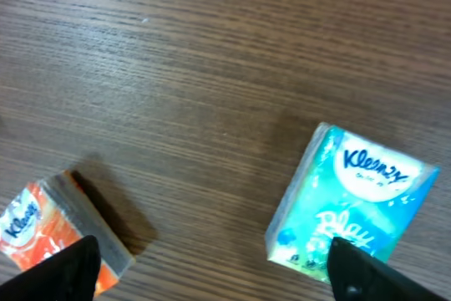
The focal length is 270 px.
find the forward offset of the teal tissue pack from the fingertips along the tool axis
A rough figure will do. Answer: Around 3 centimetres
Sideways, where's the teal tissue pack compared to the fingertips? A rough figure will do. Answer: 7 centimetres right
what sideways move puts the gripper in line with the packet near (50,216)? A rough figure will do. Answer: 9 centimetres left
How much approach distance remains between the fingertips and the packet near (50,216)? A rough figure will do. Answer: Around 5 centimetres
